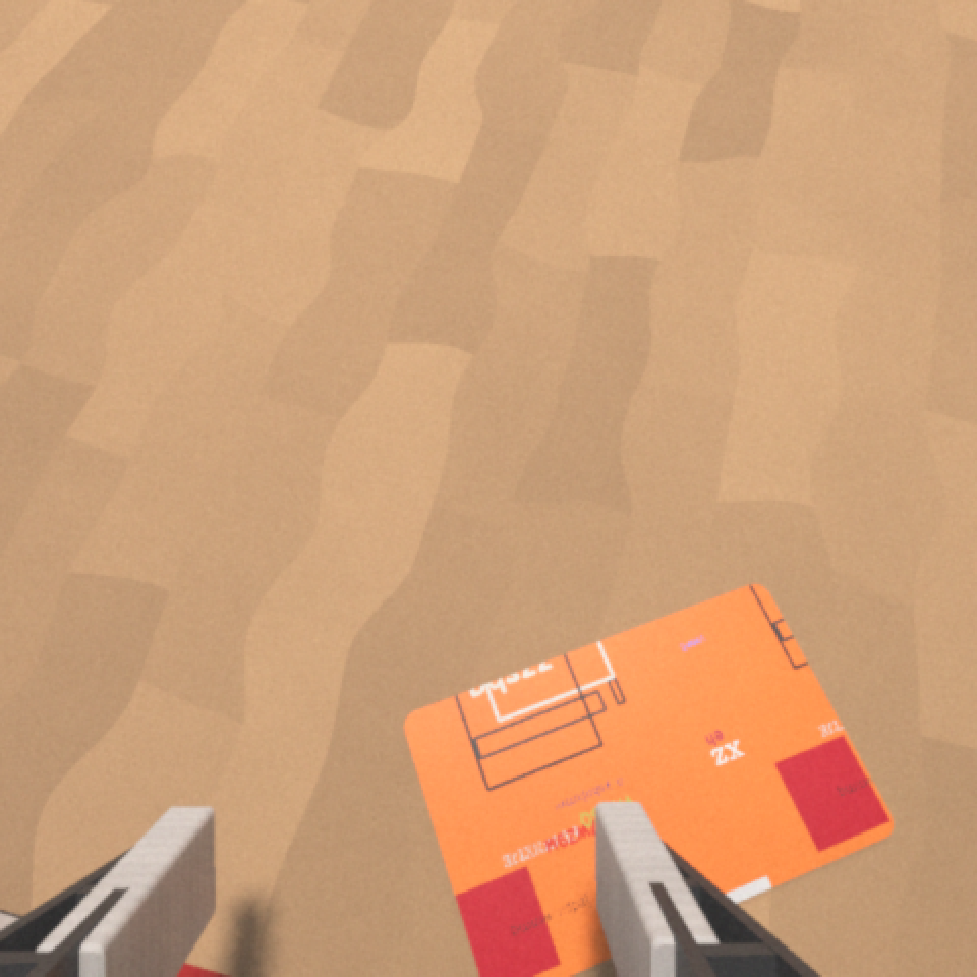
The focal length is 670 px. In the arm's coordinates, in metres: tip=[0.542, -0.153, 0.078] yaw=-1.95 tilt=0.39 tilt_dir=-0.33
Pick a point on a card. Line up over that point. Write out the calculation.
Card: at (656, 737)
Where the gripper would land: (422, 839)
Gap right in the picture ≈ 0.048 m
Gap up in the picture ≈ 0.019 m
Picture right, in the arm's axes = (cos(yaw), sin(yaw)) = (cos(-1.95), sin(-1.95)) = (-0.370, -0.929)
Picture up, in the arm's axes = (-sin(yaw), cos(yaw)) = (0.929, -0.370)
Move = gap right × picture right + gap up × picture up = 0.048 × (-0.370, -0.929) + 0.019 × (0.929, -0.370) = (0.000, -0.052) m
Target = tip + move = (0.542, -0.153) + (0.000, -0.052) = (0.542, -0.205) m
Distance to move = √(0.000² + (-0.052)²) = 0.052 m
Lined up before moving (within 0.02 m)? 0.052 ≥ 0.02, so no
